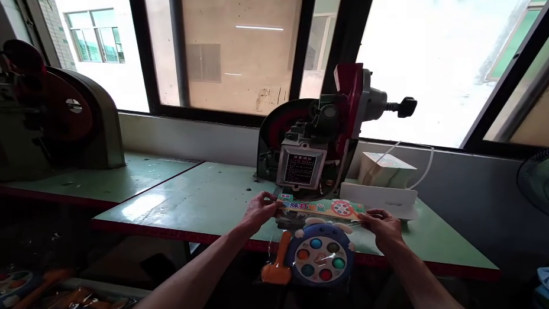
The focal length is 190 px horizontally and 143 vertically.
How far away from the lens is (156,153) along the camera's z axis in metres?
1.285

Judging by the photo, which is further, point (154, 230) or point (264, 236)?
point (154, 230)

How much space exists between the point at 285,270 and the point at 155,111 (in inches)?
52.50

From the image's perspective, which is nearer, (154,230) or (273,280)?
(273,280)

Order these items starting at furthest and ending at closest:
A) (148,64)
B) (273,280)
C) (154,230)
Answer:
(148,64), (154,230), (273,280)

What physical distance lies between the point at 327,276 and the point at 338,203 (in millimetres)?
213

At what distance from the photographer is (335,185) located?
0.437m

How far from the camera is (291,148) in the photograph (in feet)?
1.276

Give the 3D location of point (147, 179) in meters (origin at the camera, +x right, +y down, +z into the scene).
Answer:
(-0.552, 0.149, 0.915)

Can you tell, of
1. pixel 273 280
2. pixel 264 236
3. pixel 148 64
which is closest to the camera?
pixel 273 280

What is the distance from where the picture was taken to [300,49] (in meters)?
0.848

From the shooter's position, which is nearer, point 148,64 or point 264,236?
point 264,236

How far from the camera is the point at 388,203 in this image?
565 millimetres

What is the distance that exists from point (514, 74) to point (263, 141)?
1.117 m

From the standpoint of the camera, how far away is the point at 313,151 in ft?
1.246

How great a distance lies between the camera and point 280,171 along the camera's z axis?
1.371 feet

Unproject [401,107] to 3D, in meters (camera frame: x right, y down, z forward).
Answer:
(0.286, -0.140, 0.382)

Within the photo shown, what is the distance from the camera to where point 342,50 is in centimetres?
79.0

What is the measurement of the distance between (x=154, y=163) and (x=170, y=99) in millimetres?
494

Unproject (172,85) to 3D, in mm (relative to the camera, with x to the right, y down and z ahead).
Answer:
(-545, -501, 1120)

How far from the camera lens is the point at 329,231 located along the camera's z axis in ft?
1.381

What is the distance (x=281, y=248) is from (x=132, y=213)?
1.421ft

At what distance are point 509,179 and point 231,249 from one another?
4.137 feet
